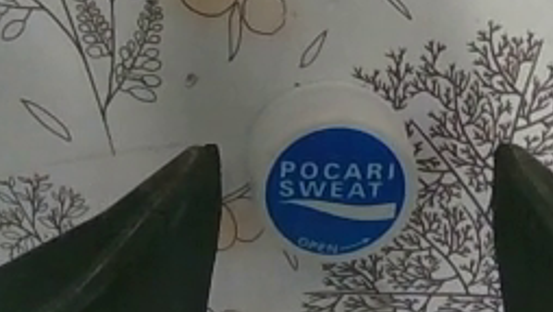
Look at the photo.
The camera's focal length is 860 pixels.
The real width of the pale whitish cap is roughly 2.7 centimetres.
